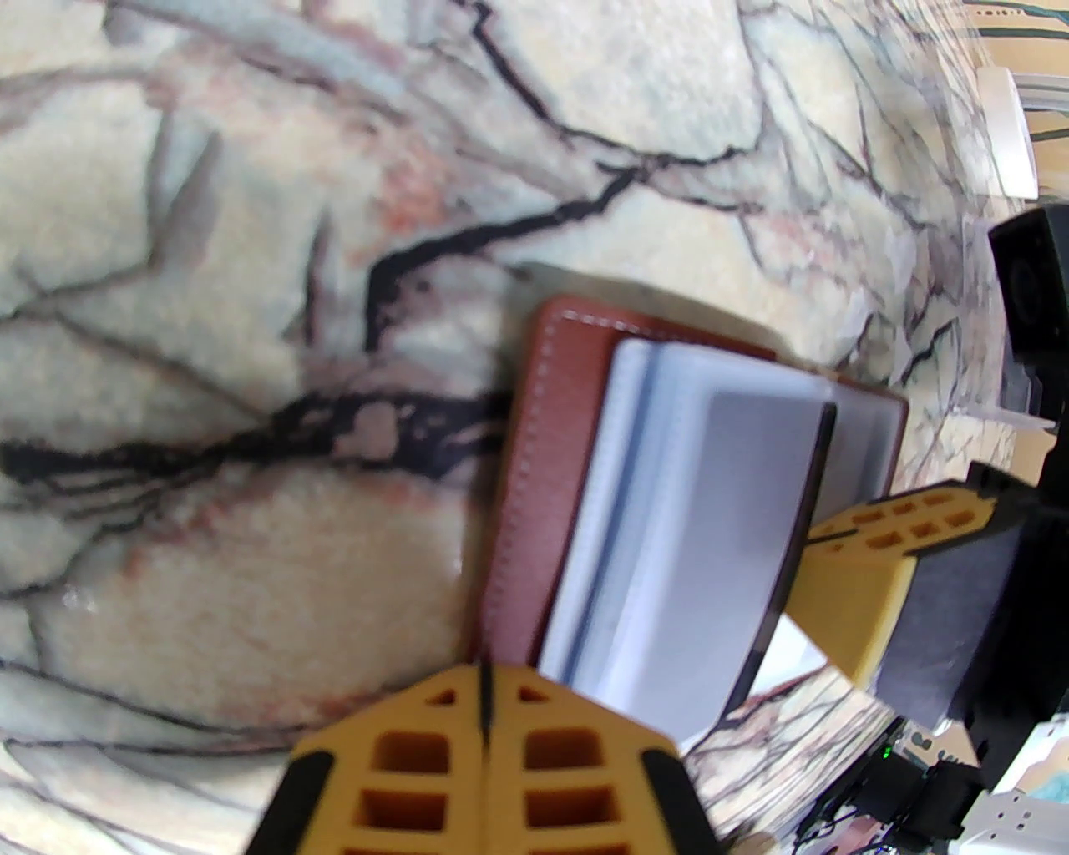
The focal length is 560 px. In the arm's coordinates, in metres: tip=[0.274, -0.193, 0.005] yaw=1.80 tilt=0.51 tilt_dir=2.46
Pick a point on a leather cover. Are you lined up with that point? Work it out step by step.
Leather cover: at (543, 468)
Spot straight below the gripper: (454, 665)
Gap right in the picture ≈ 0.011 m
Gap up in the picture ≈ 0.038 m
Picture right, in the arm's axes = (cos(yaw), sin(yaw)) = (cos(1.80), sin(1.80)) = (-0.227, 0.974)
Picture up, in the arm's axes = (-sin(yaw), cos(yaw)) = (-0.974, -0.227)
Move = gap right × picture right + gap up × picture up = 0.011 × (-0.227, 0.974) + 0.038 × (-0.974, -0.227) = (-0.040, 0.002) m
New position = tip + move = (0.274, -0.193) + (-0.040, 0.002) = (0.234, -0.191) m
Distance to move = √((-0.040)² + 0.002²) = 0.040 m
Lined up (within 0.02 m)? 0.040 ≥ 0.02, so no
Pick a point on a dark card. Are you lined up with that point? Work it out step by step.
Dark card: at (743, 502)
Spot straight below the gripper: (454, 665)
Gap right in the picture ≈ 0.053 m
Gap up in the picture ≈ 0.028 m
Picture right, in the arm's axes = (cos(yaw), sin(yaw)) = (cos(1.80), sin(1.80)) = (-0.227, 0.974)
Picture up, in the arm's axes = (-sin(yaw), cos(yaw)) = (-0.974, -0.227)
Move = gap right × picture right + gap up × picture up = 0.053 × (-0.227, 0.974) + 0.028 × (-0.974, -0.227) = (-0.039, 0.045) m
New position = tip + move = (0.274, -0.193) + (-0.039, 0.045) = (0.235, -0.148) m
Distance to move = √((-0.039)² + 0.045²) = 0.060 m
Lined up (within 0.02 m)? 0.060 ≥ 0.02, so no
